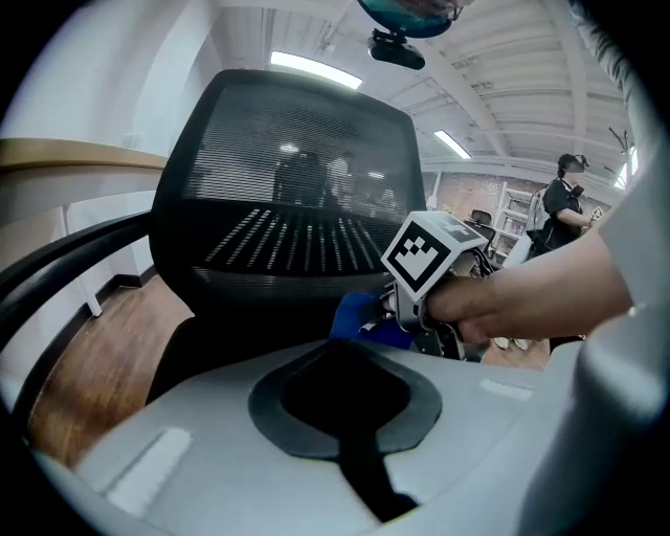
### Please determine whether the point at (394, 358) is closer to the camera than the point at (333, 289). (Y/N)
Y

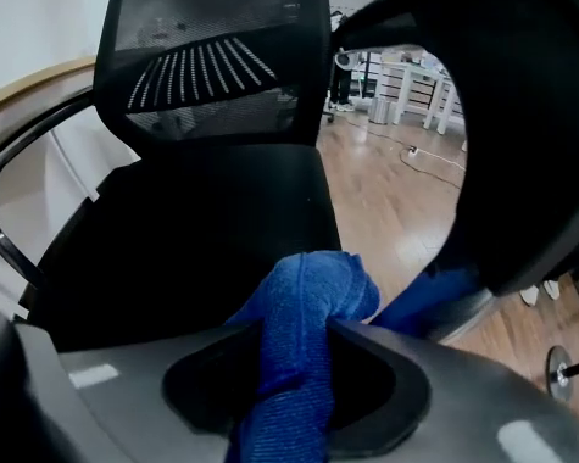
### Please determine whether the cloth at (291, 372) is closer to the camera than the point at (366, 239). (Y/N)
Y

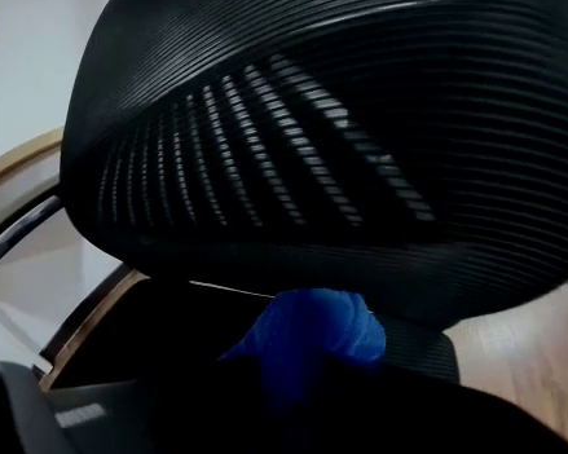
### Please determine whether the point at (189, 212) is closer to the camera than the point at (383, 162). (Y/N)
N

